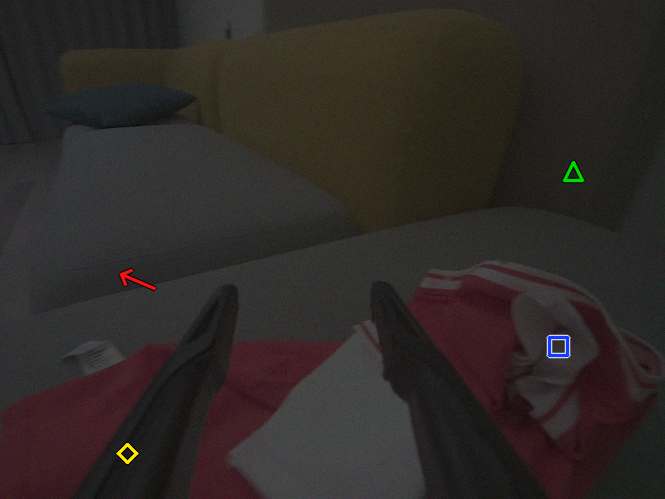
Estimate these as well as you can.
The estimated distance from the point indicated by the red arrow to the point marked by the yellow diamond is 48.6 cm.
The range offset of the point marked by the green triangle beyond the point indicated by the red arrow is 22.0 cm.
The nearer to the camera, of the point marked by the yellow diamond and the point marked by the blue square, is the point marked by the yellow diamond.
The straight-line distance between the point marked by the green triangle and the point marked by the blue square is 62.5 cm.
